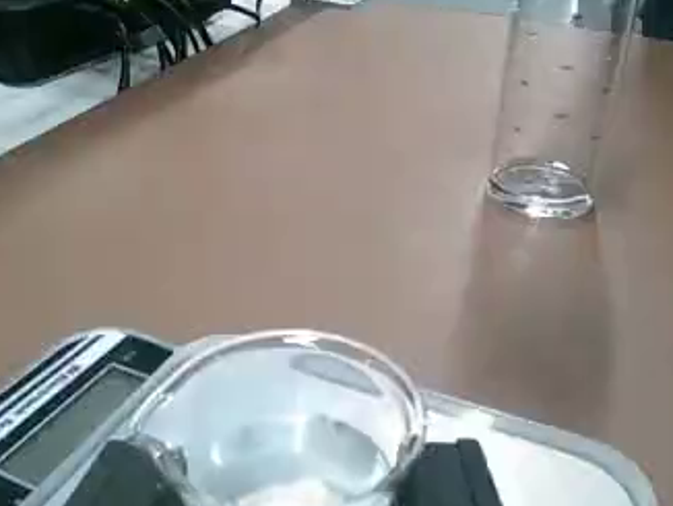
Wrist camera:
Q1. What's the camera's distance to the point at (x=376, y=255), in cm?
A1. 38.1 cm

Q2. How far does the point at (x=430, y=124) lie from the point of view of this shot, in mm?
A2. 522 mm

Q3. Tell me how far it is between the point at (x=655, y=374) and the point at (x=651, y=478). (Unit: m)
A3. 0.056 m

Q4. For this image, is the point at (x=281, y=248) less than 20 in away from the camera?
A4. Yes

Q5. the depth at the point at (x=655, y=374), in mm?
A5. 310 mm

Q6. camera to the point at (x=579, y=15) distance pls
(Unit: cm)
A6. 36.4 cm

